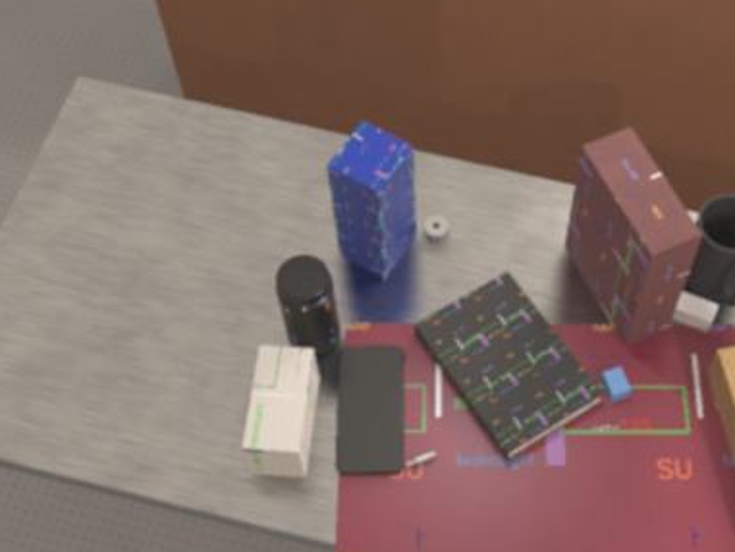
Kindly provide the distance between the phone @ (371,410) and the book @ (508,365). [m] About 0.17 m, straight-line.
How much distance separates the camera from the phone @ (371,410), in m? Its depth is about 1.36 m.
How far off is the book @ (508,365) from whoever took this picture, in m? The camera is 1.37 m from the book @ (508,365).
Report the depth value at point (224,33). [m] Estimated at 1.87 m.
How much is the distance from point (724,439) to point (714,358), in m? My estimate is 0.09 m.
Which has more distance from the camera: point (714,358) or point (703,186)? That's point (703,186).
Where along the depth axis is point (724,439), counting from the camera, in m? Point (724,439) sits about 1.33 m away.
Can you estimate how far point (357,346) is from point (614,302), in m? About 0.30 m, straight-line.
